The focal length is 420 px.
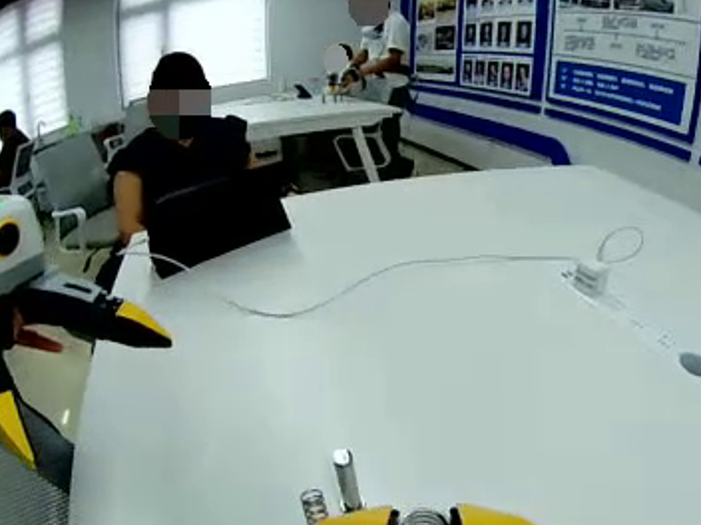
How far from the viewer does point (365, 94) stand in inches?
108.75

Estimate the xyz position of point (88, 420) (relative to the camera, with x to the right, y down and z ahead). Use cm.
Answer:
(-26.0, 13.8, 32.6)

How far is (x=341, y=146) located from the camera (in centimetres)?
242.1

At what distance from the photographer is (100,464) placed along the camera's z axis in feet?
0.921

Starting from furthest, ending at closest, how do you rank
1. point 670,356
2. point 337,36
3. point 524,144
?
point 337,36 → point 524,144 → point 670,356

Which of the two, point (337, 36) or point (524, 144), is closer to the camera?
point (524, 144)

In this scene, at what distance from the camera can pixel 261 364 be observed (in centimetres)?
38.7

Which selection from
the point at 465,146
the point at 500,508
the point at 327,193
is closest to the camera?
the point at 500,508

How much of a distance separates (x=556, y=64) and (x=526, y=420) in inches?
110.71

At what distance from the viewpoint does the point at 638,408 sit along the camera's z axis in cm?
28.3

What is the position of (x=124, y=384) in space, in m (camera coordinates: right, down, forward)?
(-0.235, 0.114, 0.370)

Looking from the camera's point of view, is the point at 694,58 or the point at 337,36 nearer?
the point at 694,58

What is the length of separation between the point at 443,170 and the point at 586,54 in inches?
75.43

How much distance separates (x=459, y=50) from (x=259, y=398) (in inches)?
151.00

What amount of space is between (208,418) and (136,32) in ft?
15.579

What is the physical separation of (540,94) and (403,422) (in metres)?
2.934

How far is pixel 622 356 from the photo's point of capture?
34.5cm

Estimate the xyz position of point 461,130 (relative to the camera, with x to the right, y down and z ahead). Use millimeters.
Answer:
(991, -1265, 3716)

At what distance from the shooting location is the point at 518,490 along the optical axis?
0.783 ft

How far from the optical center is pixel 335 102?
265.0 centimetres

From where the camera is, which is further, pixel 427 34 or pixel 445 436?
pixel 427 34

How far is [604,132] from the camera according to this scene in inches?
84.41

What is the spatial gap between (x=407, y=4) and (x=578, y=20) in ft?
8.405
